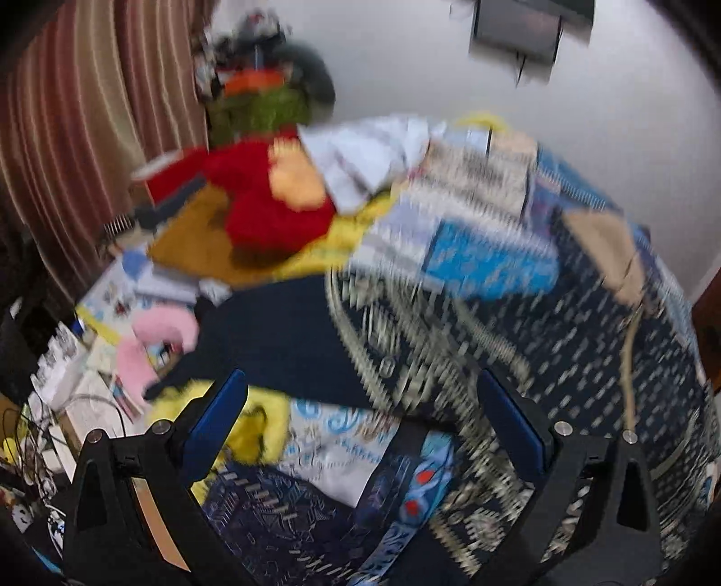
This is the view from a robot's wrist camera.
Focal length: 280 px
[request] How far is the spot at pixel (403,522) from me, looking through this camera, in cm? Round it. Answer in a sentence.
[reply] Looking through the camera, the spot at pixel (403,522) is about 17 cm away.
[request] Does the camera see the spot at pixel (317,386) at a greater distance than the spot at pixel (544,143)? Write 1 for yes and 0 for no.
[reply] 0
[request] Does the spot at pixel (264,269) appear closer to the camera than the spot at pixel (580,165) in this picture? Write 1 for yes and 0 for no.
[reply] 1
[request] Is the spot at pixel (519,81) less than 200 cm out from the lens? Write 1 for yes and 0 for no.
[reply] 1
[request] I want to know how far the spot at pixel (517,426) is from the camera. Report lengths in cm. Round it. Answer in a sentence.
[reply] The estimated depth of the spot at pixel (517,426) from the camera is 7 cm.
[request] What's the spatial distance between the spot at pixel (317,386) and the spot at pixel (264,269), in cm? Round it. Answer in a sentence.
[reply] distance from the spot at pixel (317,386) to the spot at pixel (264,269) is roughly 25 cm
